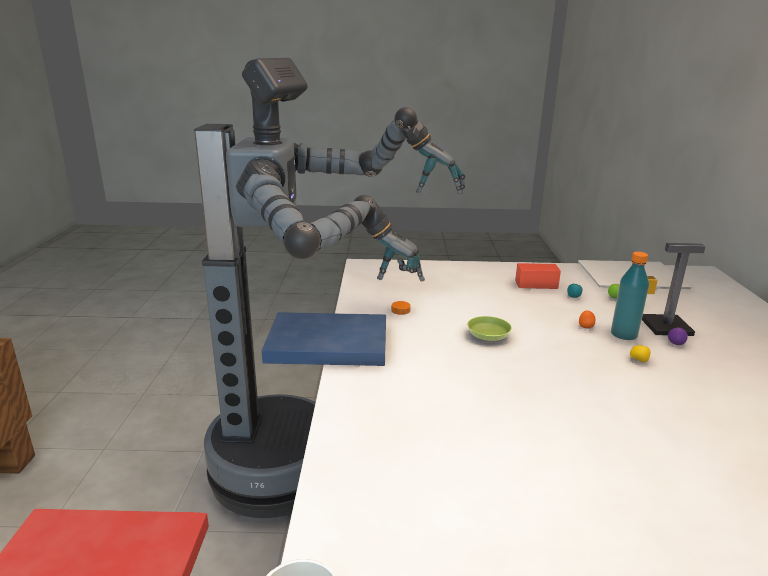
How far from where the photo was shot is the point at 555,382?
1245mm

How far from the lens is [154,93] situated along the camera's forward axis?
5.105 m

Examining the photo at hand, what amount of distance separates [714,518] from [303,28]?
4904 millimetres

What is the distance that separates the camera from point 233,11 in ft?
15.859

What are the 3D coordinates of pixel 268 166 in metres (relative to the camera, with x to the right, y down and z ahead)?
(-0.291, -0.306, 1.432)

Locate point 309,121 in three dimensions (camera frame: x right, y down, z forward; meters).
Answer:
(-0.679, -1.517, 5.182)

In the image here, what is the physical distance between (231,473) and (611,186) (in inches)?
100.91

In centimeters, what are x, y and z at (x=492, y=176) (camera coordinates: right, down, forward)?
(102.2, -105.0, 535.6)

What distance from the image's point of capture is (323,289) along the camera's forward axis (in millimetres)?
3626

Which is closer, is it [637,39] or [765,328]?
[765,328]

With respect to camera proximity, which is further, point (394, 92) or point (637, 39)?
point (394, 92)

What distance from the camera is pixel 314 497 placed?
36.16 inches

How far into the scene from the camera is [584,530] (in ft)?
2.837

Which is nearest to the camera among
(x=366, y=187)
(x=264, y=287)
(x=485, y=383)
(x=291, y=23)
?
(x=485, y=383)

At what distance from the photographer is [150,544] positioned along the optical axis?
0.793m

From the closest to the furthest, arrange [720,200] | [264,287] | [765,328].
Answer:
[765,328], [720,200], [264,287]

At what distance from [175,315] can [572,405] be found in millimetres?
2615

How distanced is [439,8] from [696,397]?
14.573 feet

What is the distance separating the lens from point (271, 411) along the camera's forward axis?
204.8 centimetres

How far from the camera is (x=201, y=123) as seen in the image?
5.203m

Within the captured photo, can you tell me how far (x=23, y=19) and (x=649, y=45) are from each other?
13.608ft

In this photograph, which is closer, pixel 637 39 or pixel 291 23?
pixel 637 39

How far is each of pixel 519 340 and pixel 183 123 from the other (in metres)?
4.661
